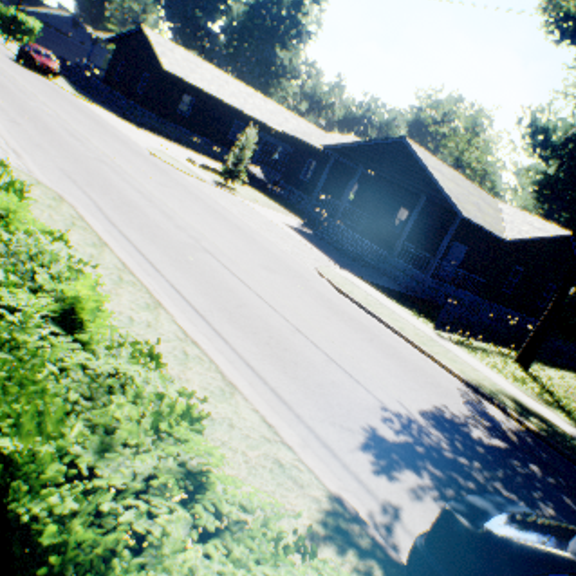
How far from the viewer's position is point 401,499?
7740mm

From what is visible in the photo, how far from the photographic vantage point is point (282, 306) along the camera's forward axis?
14.6 m

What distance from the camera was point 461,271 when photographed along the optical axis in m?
28.9

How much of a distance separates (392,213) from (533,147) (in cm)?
1789

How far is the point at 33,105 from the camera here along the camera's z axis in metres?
27.9

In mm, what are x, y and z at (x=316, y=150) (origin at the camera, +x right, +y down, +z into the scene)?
(2381, -9987, 42814)

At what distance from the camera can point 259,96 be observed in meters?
55.8

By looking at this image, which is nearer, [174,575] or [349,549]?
[174,575]

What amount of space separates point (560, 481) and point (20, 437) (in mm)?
11433

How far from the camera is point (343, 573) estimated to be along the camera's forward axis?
2.79 metres

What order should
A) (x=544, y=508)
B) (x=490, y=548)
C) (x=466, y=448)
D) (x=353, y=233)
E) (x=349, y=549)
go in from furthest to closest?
1. (x=353, y=233)
2. (x=466, y=448)
3. (x=544, y=508)
4. (x=349, y=549)
5. (x=490, y=548)

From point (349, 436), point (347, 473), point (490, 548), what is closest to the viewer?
point (490, 548)

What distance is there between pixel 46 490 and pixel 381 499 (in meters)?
5.59

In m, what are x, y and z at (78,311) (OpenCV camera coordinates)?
(-1.51, 0.18, 4.55)

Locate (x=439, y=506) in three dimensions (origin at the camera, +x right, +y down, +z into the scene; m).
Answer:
(2.21, 3.16, 7.99)

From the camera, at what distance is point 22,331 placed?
3.95 metres

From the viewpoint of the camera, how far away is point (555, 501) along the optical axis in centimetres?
1012

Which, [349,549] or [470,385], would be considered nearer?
[349,549]

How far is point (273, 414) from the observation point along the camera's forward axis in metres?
8.58

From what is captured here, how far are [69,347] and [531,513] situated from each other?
5.10 m

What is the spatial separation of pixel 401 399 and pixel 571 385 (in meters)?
15.9

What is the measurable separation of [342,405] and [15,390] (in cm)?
732
